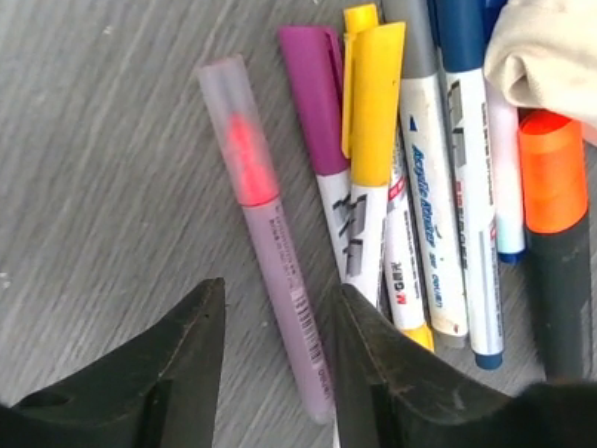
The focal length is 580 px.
Estimate how far from the lens the translucent pink pen at (270, 233) is. (Unit: inches) Answer in a sentence.
From the viewpoint of this photo, the translucent pink pen at (270, 233) is 6.4 in away.
the surface at (421, 285) or the surface at (145, 125) nearer to camera
Answer in a sentence.
In the comparison between the surface at (421, 285) and the surface at (145, 125), the closer to the camera is the surface at (145, 125).
What is the true 3D distance from the orange cap at (554, 177) to the translucent pink pen at (270, 233)? (Unit: inches) Answer in a sentence.
The vector from the orange cap at (554, 177) to the translucent pink pen at (270, 233) has a length of 3.4 in.
In the actual world, the surface at (452, 189) is how far from the surface at (145, 125)? (Unit: inches) Answer in a sentence.
The Euclidean distance from the surface at (452, 189) to the surface at (145, 125) measures 3.5 in.
How far is the surface at (452, 189) from me, looking through this camera? (Unit: inches) Answer in a sentence.
The photo places the surface at (452, 189) at a depth of 6.8 in.
How far is the orange cap at (554, 177) from me, looking through this camera? (Unit: inches) Answer in a sentence.
From the look of it, the orange cap at (554, 177) is 6.8 in from the camera.
Camera distance of the surface at (291, 156)? (Unit: inches) Answer in a sentence.
The distance between the lens and the surface at (291, 156) is 6.6 in.
